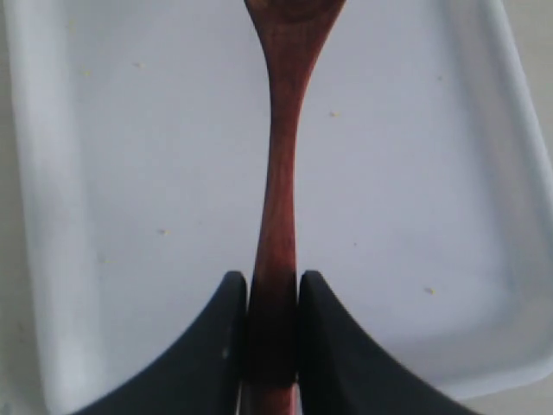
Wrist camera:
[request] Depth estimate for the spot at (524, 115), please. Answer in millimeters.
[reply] It's roughly 167mm from the lens.
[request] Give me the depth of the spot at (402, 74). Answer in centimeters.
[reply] Somewhere near 17.8cm.
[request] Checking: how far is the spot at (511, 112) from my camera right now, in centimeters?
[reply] Somewhere near 16.9cm.
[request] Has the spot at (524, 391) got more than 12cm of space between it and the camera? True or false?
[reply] True
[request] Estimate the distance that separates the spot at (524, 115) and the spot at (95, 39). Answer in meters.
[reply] My estimate is 0.173m.
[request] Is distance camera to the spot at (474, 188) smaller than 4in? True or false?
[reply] False
